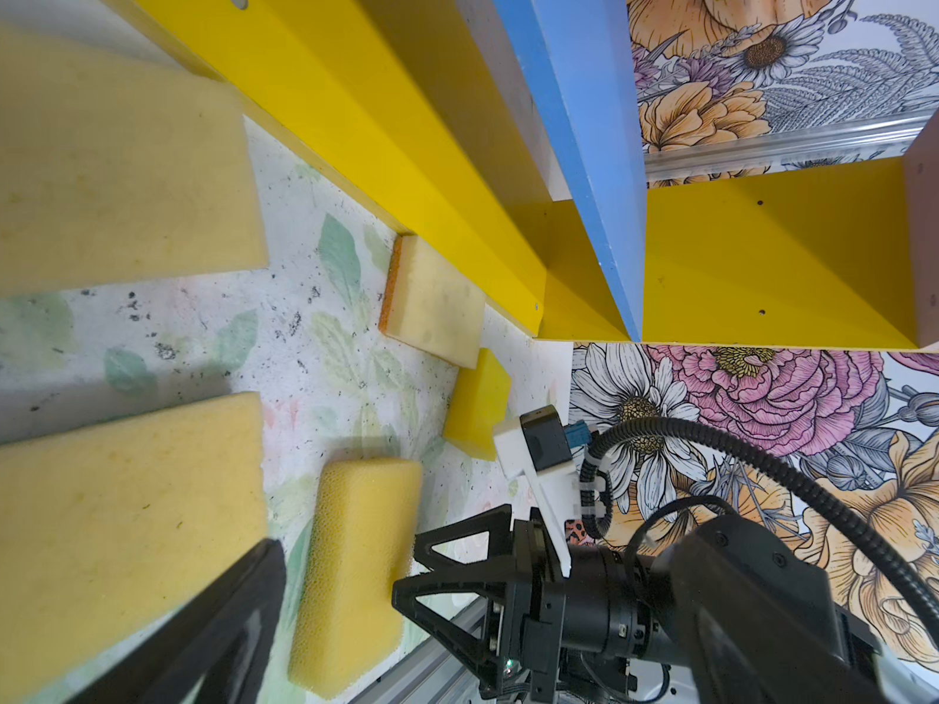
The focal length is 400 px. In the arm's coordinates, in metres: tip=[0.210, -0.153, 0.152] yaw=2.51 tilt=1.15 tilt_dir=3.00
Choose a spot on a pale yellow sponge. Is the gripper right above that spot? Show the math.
Pale yellow sponge: pixel (87, 525)
Spot straight below the gripper: (181, 479)
Offset right in the picture ≈ -0.026 m
Offset up in the picture ≈ -0.004 m
Picture right, in the arm's axes = (cos(yaw), sin(yaw)) = (cos(2.51), sin(2.51)) = (-0.807, 0.590)
Picture up, in the arm's axes = (-sin(yaw), cos(yaw)) = (-0.590, -0.807)
Move = offset right × picture right + offset up × picture up = -0.026 × (-0.807, 0.590) + (-0.004) × (-0.590, -0.807) = (0.023, -0.012) m
Goal = tip + move = (0.210, -0.153) + (0.023, -0.012) = (0.233, -0.165) m
Distance to move = √(0.023² + (-0.012)²) = 0.026 m
Lined up (within 0.02 m)? 0.026 ≥ 0.02, so no
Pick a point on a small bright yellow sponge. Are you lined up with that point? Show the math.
Small bright yellow sponge: pixel (481, 395)
Spot straight below the gripper: (181, 479)
Offset right in the picture ≈ 0.245 m
Offset up in the picture ≈ -0.005 m (measured in the arm's xy plane; from this camera angle, the point appears above the landing spot)
Picture right, in the arm's axes = (cos(yaw), sin(yaw)) = (cos(2.51), sin(2.51)) = (-0.807, 0.590)
Picture up, in the arm's axes = (-sin(yaw), cos(yaw)) = (-0.590, -0.807)
Move = offset right × picture right + offset up × picture up = 0.245 × (-0.807, 0.590) + (-0.005) × (-0.590, -0.807) = (-0.195, 0.149) m
Goal = tip + move = (0.210, -0.153) + (-0.195, 0.149) = (0.015, -0.004) m
Distance to move = √((-0.195)² + 0.149²) = 0.245 m
Lined up (within 0.02 m)? 0.245 ≥ 0.02, so no
